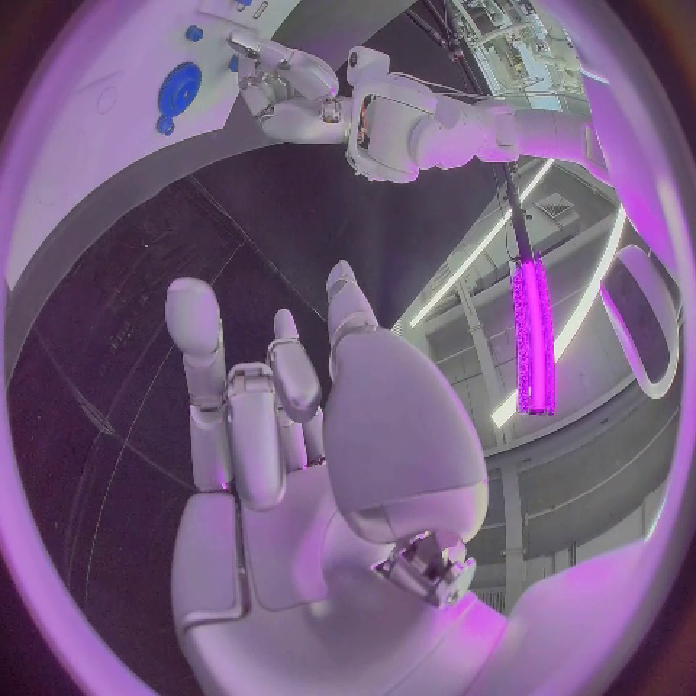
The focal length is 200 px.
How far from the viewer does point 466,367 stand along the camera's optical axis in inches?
97.50

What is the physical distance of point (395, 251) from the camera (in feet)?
3.643

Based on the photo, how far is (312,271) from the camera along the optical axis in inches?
40.98

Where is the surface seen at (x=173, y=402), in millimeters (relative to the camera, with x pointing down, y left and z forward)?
(153, 578, 517)

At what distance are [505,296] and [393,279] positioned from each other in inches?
92.56

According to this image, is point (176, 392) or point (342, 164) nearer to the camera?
point (176, 392)

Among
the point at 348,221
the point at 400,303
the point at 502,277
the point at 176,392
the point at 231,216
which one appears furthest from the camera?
the point at 502,277

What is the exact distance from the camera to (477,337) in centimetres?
206.9

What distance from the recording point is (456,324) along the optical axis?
270.5 cm

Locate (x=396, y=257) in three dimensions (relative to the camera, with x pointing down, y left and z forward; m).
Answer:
(-0.444, -0.344, 1.134)

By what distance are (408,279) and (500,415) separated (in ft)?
3.223

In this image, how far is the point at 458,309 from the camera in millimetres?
2630

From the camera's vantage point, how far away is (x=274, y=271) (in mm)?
907

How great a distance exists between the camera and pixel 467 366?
2.466 meters

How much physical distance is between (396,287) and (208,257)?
1.096 m

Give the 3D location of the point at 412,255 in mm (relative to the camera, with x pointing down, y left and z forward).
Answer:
(-466, -458, 1151)

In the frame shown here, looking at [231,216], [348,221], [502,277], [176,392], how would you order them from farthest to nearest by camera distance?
[502,277]
[348,221]
[231,216]
[176,392]

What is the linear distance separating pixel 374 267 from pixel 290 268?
19.66 inches

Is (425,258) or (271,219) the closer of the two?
(271,219)

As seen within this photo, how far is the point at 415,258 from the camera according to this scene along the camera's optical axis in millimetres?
1167

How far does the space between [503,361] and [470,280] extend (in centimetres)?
125.5

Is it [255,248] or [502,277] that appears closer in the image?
[255,248]

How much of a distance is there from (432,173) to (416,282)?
23.09 inches
